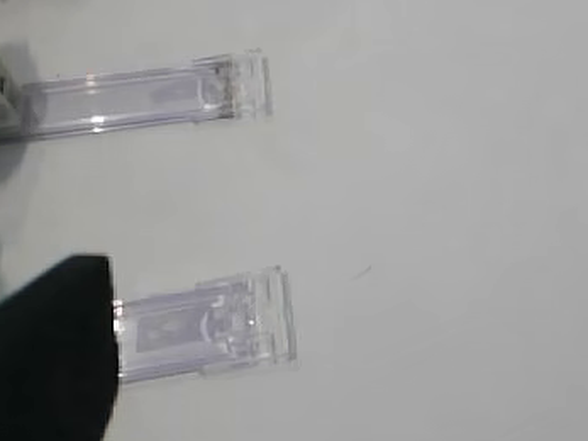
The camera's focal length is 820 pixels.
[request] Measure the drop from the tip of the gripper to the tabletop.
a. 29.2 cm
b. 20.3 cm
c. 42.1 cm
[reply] b. 20.3 cm
